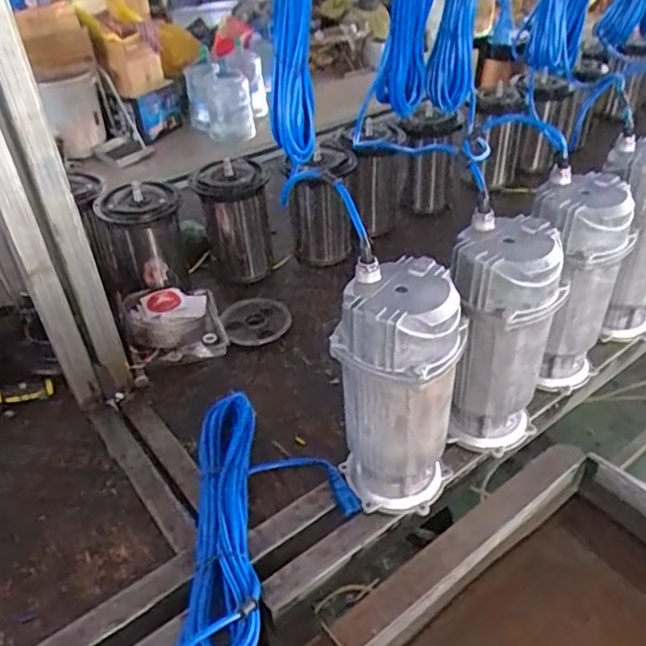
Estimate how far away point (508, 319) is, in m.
0.71
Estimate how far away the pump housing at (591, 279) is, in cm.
86.4
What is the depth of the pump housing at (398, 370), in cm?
70.8
